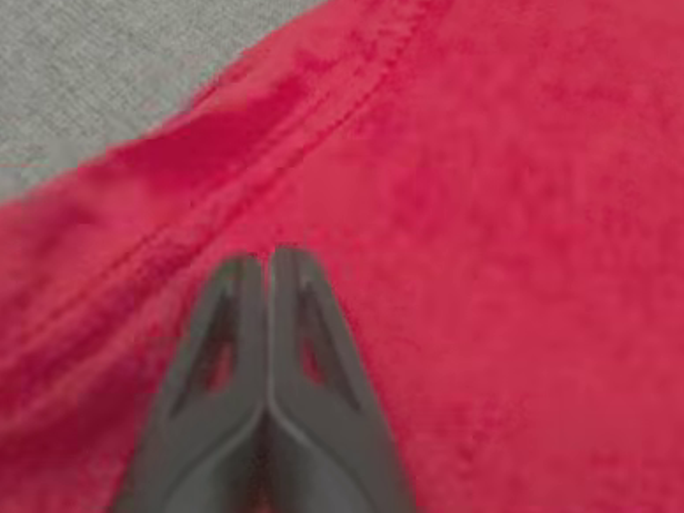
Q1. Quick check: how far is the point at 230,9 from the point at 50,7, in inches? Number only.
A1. 1.8

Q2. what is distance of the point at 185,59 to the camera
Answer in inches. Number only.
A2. 7.1

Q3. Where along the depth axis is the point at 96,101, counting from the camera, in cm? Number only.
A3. 17.6

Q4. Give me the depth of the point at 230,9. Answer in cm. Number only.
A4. 18.9

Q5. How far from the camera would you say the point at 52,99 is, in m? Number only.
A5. 0.179

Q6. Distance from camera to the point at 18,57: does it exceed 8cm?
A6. yes

